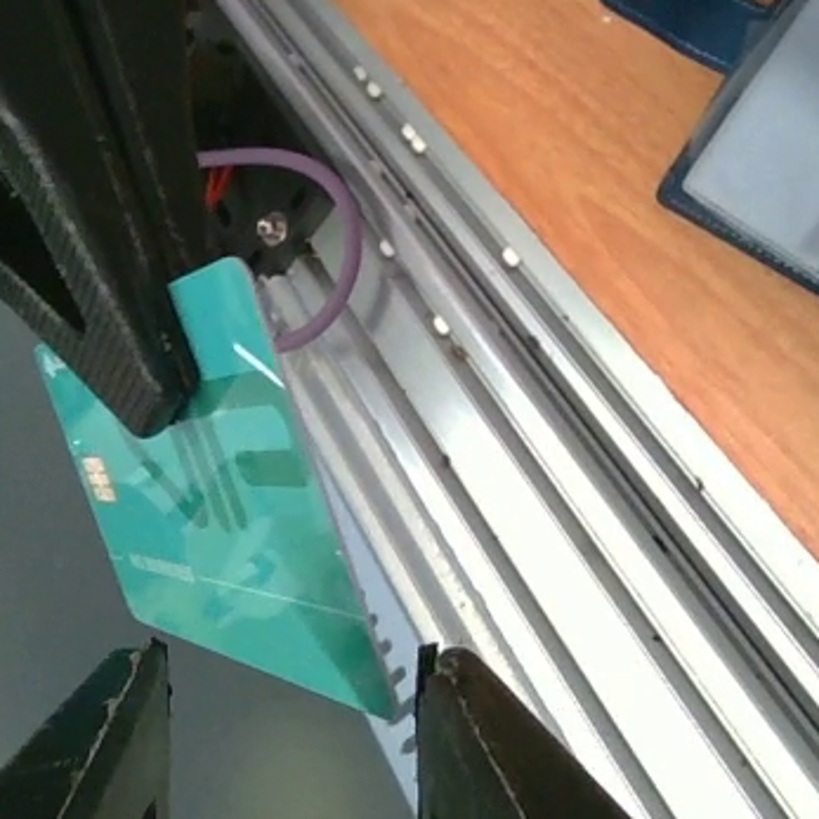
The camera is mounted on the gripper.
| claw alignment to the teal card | left: 11 mm; up: 1 mm |
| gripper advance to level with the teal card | 31 mm |
